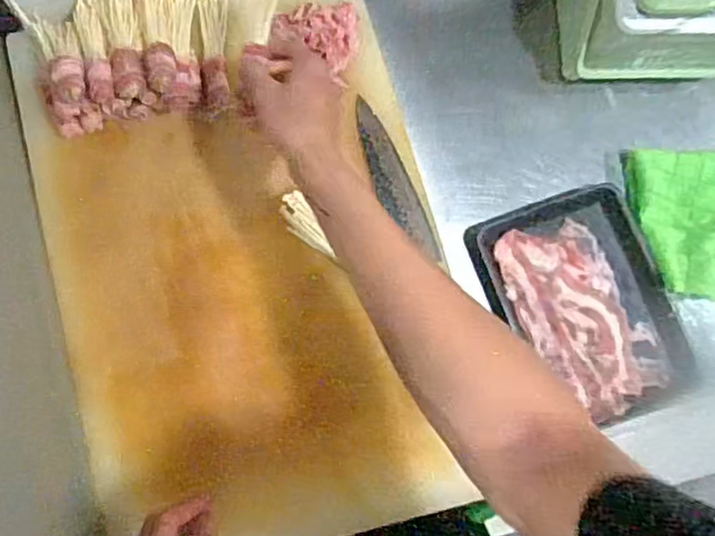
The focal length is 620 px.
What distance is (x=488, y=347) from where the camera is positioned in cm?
43.6

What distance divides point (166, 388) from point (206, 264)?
5.11 inches

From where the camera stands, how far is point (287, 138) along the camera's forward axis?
48.9 cm

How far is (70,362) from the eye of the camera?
57.4 cm

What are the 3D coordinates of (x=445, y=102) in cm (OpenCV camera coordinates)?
(9.9, -19.7, 75.1)

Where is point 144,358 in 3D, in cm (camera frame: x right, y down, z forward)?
(-21.3, 9.1, 59.3)

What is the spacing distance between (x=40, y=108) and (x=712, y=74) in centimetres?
71.9

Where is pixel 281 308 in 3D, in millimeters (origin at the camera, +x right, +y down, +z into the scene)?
(-80, 41, 625)

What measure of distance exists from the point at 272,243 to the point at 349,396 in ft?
0.558

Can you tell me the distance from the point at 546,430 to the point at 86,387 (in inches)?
16.24

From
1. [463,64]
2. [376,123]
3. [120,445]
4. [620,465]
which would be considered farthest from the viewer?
[463,64]

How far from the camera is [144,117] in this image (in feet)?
2.018

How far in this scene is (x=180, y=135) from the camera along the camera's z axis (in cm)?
62.1

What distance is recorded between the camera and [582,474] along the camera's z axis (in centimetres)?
39.3

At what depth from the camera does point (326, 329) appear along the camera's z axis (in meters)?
0.630

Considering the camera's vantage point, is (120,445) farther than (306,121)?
Yes

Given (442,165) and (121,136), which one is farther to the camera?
(442,165)

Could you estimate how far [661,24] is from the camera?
602 millimetres

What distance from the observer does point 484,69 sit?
2.387 ft

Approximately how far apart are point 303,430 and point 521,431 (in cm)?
26.3

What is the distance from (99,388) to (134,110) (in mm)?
287

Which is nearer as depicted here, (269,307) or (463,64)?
(269,307)

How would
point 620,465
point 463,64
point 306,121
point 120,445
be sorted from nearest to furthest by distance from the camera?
point 620,465, point 306,121, point 120,445, point 463,64
